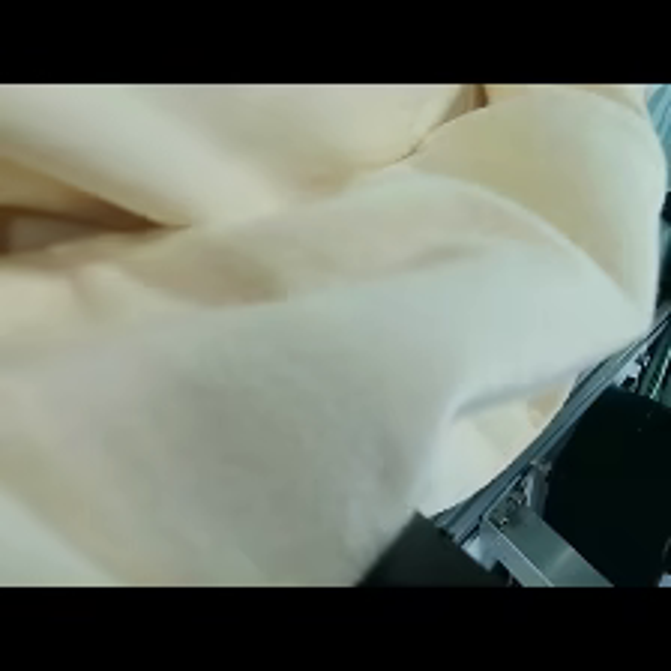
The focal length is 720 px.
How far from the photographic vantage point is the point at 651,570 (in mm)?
377

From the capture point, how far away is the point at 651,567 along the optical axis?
378 mm

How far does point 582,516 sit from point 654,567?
0.142ft

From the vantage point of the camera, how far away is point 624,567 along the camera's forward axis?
0.383 metres

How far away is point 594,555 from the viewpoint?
0.390 metres

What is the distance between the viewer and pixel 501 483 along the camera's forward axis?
1.263ft

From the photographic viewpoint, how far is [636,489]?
402 millimetres

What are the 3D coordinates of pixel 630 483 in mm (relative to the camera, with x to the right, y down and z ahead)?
(179, 77, 406)

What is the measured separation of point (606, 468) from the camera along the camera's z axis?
0.414 meters

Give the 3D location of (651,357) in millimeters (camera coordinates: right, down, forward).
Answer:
(241, 8, 511)

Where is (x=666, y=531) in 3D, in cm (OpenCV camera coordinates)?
(18.9, 9.9, 38.4)

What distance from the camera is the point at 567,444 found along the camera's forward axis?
0.424 metres

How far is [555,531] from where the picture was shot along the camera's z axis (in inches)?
15.60
